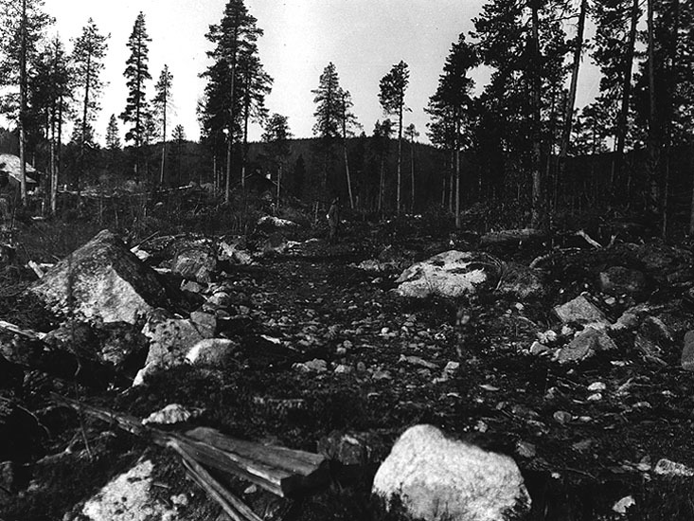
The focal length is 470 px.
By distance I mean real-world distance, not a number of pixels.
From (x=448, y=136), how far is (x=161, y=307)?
2932 cm

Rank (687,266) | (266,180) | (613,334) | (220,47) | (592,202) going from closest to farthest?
(613,334) < (687,266) < (592,202) < (220,47) < (266,180)

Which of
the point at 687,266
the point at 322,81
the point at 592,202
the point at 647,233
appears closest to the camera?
the point at 687,266

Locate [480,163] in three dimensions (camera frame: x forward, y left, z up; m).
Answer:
(19.60, -5.62, 4.08)

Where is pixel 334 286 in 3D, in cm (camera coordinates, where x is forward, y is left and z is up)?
(1073, 28, -60)

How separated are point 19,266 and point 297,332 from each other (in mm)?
5960

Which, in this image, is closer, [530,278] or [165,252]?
[530,278]

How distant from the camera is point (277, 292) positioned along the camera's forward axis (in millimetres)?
10245

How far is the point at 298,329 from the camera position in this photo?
752 centimetres

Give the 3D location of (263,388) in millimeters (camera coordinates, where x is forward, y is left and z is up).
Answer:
(4853, 870, -1339)

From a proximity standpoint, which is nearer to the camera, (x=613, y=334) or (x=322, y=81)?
(x=613, y=334)

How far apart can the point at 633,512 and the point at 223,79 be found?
31854 millimetres

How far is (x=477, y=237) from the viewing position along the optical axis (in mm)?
14012

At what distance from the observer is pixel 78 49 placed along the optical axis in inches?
1183

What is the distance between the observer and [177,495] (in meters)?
3.25

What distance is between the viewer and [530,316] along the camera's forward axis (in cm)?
755

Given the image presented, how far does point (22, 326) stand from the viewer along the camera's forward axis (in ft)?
20.3

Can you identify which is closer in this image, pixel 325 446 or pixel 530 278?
pixel 325 446

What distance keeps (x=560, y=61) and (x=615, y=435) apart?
15153mm

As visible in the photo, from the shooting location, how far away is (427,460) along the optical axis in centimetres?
323

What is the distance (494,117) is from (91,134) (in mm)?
30376

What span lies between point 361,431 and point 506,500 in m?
1.30

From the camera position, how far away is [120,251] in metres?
7.92
